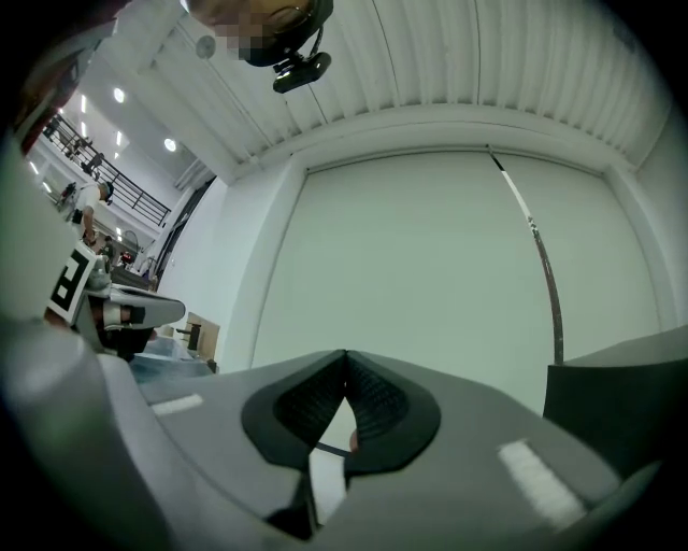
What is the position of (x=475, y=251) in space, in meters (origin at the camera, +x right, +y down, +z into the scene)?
(0.663, -0.106, 0.710)

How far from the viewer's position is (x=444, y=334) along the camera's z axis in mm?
636

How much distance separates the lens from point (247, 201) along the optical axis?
1.28 metres

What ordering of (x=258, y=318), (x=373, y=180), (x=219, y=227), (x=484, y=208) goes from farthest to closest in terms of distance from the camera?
1. (x=219, y=227)
2. (x=373, y=180)
3. (x=258, y=318)
4. (x=484, y=208)

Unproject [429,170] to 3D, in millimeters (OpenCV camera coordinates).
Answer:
(596, -733, 995)

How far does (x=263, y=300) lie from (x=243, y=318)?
0.18 metres

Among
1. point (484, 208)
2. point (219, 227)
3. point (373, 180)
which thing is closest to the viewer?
point (484, 208)

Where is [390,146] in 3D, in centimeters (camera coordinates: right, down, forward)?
(37.0, -106.0, 115.9)

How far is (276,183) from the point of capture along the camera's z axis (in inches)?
47.92

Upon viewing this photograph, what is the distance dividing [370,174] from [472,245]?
35.16 inches

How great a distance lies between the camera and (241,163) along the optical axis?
1.67 m

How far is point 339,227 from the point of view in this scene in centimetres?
104.8

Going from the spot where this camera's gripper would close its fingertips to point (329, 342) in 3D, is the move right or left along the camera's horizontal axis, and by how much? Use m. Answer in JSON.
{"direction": "left", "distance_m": 0.083}

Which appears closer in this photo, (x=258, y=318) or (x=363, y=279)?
(x=363, y=279)

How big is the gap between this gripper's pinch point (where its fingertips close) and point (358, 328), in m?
0.70

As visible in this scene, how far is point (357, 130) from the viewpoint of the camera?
112.4 cm

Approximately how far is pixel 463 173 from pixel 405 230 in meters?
0.66

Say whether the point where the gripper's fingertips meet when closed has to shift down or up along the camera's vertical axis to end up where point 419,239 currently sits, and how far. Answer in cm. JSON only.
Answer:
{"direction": "up", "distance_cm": 22.9}

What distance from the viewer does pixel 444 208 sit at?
0.85m

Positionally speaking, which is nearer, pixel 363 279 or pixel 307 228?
pixel 363 279

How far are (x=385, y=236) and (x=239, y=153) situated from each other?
2.11m

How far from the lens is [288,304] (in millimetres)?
958

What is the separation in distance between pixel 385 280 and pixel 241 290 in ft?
2.77

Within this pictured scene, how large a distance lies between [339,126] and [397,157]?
591 mm

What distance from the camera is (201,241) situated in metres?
1.40

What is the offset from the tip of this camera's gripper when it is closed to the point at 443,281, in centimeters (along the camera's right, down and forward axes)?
(47.1, -0.6, 61.2)

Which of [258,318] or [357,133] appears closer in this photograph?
[258,318]
